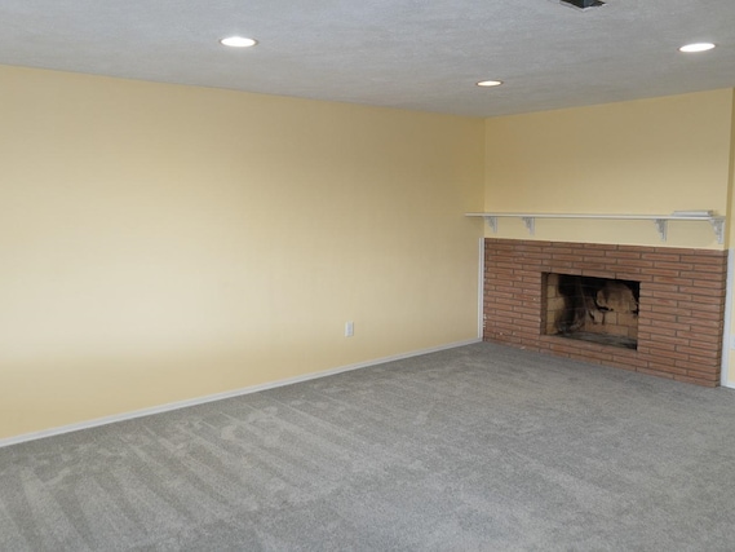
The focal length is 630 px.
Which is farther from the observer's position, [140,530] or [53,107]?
[53,107]

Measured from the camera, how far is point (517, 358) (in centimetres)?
543

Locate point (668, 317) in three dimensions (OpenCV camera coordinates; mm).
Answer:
(2272, 312, 4793)

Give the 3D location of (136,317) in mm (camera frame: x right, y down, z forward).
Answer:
(-1456, 260, 3981)

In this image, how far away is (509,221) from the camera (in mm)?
5870

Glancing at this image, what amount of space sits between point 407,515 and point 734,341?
3.09 metres

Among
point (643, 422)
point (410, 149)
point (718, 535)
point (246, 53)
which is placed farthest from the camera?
point (410, 149)

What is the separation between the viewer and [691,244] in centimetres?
467

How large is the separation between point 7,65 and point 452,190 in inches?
143

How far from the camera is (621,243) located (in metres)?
5.07

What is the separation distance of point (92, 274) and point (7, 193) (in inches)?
25.2

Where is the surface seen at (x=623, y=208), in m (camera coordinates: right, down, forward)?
(2.04, -0.54, 5.06)

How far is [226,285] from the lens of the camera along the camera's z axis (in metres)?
4.36

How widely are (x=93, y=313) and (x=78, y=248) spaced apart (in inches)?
15.7

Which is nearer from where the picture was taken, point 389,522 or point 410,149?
point 389,522

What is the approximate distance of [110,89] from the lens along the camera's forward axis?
3.75m

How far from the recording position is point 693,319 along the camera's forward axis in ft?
15.3

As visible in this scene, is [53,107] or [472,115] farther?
[472,115]

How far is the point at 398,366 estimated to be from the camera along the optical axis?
519 cm

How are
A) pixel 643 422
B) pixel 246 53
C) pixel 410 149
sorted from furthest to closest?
1. pixel 410 149
2. pixel 643 422
3. pixel 246 53

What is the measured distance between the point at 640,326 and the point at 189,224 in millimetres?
3486

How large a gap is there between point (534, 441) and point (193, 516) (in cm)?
189

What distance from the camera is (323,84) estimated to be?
4.07 m
